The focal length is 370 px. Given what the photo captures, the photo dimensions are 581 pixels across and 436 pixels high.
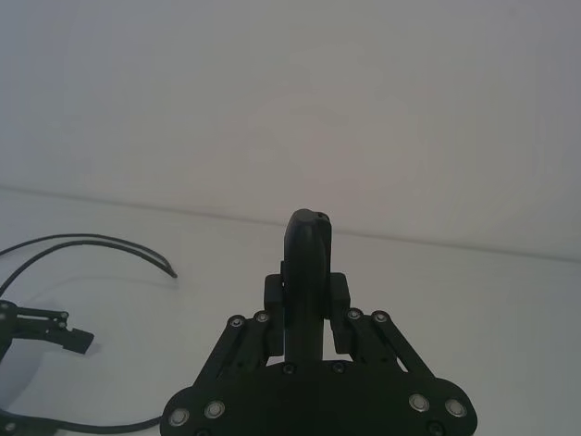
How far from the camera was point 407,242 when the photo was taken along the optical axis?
53.2cm

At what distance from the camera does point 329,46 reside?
0.455 metres

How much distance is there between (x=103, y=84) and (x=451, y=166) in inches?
20.65

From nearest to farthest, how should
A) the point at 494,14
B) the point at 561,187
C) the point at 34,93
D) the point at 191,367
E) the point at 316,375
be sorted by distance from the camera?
the point at 316,375 < the point at 191,367 < the point at 494,14 < the point at 561,187 < the point at 34,93

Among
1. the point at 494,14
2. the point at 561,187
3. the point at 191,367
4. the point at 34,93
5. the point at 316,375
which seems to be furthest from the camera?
the point at 34,93

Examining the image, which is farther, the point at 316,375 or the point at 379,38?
the point at 379,38

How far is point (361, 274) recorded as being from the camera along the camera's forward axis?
0.449 m

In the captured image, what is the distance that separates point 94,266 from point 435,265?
0.436 metres

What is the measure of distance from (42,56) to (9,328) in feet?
1.519

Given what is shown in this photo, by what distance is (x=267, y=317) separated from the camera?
15.2 centimetres

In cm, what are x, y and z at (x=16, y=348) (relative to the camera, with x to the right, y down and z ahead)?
(-25.4, 12.1, 33.4)

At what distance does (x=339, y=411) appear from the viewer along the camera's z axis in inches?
3.92

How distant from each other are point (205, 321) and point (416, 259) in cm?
28.8

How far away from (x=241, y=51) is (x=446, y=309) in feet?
1.336

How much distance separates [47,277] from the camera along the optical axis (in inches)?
16.89

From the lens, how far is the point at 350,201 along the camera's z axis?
0.547m

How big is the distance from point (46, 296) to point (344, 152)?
0.407 meters

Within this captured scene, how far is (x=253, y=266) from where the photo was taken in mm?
456

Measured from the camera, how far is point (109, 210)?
600 mm

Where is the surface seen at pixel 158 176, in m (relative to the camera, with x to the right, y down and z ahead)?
(-0.219, -0.069, 0.603)

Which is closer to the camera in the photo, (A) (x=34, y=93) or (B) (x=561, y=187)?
(B) (x=561, y=187)

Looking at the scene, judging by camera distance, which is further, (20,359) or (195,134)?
(195,134)

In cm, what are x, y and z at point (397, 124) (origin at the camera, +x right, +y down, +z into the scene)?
(14.2, -12.4, 48.1)
